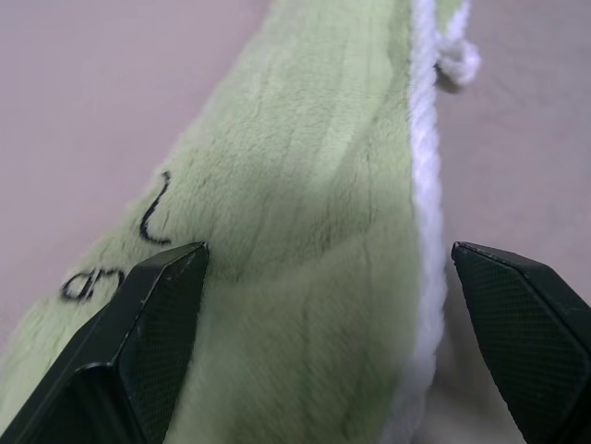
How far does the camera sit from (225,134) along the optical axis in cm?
12.3

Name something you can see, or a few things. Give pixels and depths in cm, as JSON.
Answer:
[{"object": "dark drawing", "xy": [145, 226], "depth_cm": 10.9}]

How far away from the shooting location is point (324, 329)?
8.0cm

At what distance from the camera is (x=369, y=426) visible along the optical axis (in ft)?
0.22

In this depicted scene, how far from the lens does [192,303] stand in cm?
8.4

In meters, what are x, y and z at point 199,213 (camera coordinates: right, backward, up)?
(-0.028, -0.108, 0.003)

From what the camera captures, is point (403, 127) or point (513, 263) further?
point (403, 127)

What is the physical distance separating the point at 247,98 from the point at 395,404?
10.9 centimetres

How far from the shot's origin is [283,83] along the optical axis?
0.14m

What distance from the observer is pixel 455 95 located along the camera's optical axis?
0.15 metres

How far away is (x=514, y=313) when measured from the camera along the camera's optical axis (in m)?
0.07

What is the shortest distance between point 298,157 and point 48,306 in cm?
8.2

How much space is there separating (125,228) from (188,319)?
0.151ft

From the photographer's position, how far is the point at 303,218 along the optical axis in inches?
4.04

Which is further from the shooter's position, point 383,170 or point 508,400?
point 383,170

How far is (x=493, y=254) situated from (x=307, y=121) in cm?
7.0

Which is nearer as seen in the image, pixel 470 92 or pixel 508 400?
pixel 508 400

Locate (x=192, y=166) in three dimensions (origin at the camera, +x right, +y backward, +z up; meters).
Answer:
(-0.034, -0.119, 0.019)
